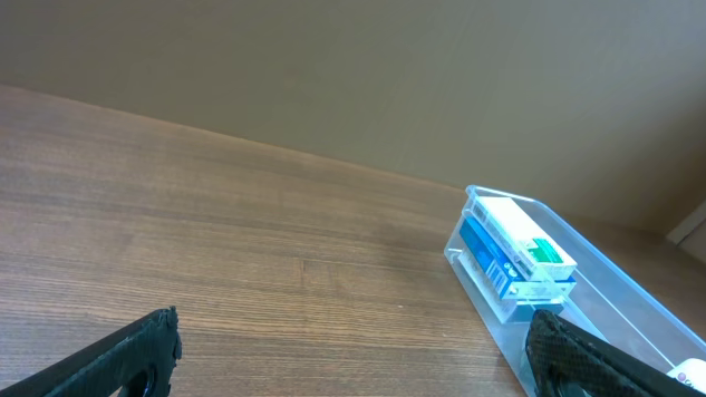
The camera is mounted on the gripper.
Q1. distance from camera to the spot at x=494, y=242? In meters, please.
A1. 0.395 meters.

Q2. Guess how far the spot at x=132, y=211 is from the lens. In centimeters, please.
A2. 36.5 centimeters.

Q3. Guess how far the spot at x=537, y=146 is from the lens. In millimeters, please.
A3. 686 millimeters.

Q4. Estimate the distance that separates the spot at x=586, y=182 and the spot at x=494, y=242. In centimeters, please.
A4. 50.1 centimeters.

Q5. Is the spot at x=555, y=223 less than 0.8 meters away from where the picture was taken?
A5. Yes.

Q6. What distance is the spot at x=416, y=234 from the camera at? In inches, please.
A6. 20.0 inches.

